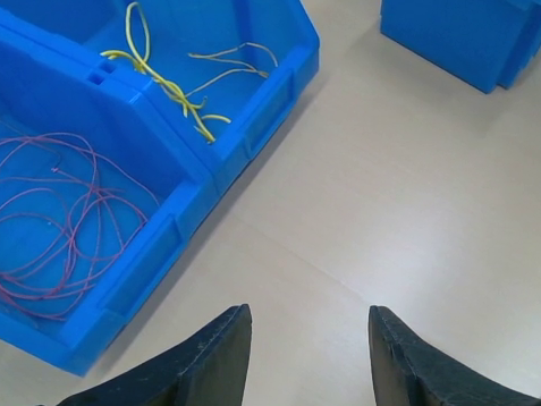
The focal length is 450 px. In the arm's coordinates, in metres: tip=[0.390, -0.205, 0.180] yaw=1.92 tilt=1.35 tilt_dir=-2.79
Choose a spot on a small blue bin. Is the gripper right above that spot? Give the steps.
Small blue bin: pixel (77, 20)
Spot straight below the gripper: (319, 399)
Gap right in the picture ≈ -0.220 m
Gap up in the picture ≈ 0.328 m
Picture right, in the arm's axes = (cos(yaw), sin(yaw)) = (cos(1.92), sin(1.92)) = (-0.342, 0.940)
Picture up, in the arm's axes = (-sin(yaw), cos(yaw)) = (-0.940, -0.342)
Move = gap right × picture right + gap up × picture up = -0.220 × (-0.342, 0.940) + 0.328 × (-0.940, -0.342) = (-0.233, -0.319) m
Goal = tip + move = (0.390, -0.205) + (-0.233, -0.319) = (0.157, -0.524) m
Distance to move = √((-0.233)² + (-0.319)²) = 0.395 m
Lined up (within 0.02 m)? 0.395 ≥ 0.02, so no
